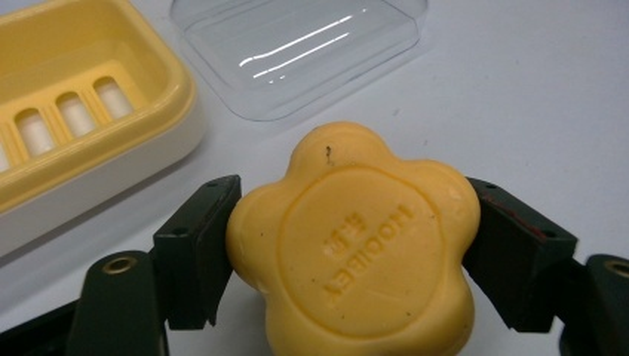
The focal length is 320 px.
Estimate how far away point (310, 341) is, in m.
0.06
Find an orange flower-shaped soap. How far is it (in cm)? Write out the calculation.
Position in the image: (350, 235)
Edge pixels: (227, 239), (472, 239)
Span in the image = 472 − 227 = 245 px
Real span ≈ 5.6 cm
Depth = focal length × real span / span in the image = 320 × 5.6 / 245 = 7.3 cm
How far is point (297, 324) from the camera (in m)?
0.07
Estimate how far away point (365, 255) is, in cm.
6.6
